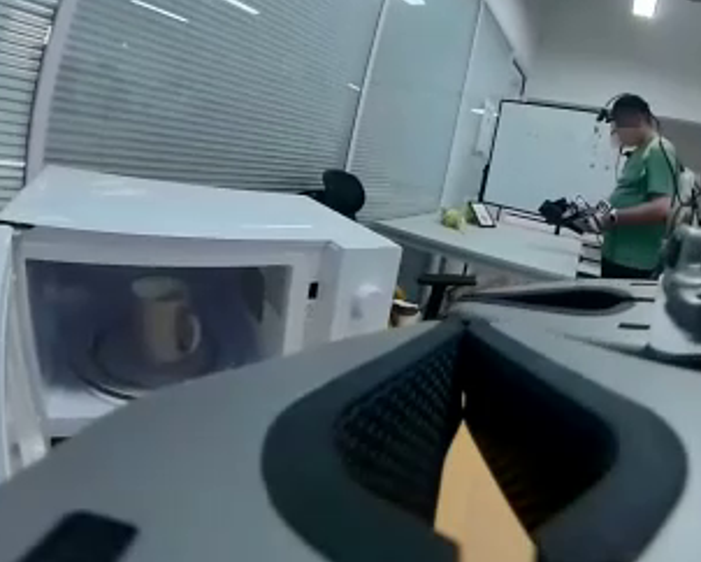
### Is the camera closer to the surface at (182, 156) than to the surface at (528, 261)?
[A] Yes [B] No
[A] Yes

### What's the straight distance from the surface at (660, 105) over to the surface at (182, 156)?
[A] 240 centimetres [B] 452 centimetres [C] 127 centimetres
[B] 452 centimetres

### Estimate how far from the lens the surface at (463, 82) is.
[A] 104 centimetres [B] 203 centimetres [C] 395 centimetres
[B] 203 centimetres

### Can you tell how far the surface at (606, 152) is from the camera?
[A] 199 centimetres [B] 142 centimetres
[A] 199 centimetres

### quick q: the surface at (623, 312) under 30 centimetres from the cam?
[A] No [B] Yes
[B] Yes

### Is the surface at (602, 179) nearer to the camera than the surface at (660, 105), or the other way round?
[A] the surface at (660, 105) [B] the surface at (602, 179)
[B] the surface at (602, 179)

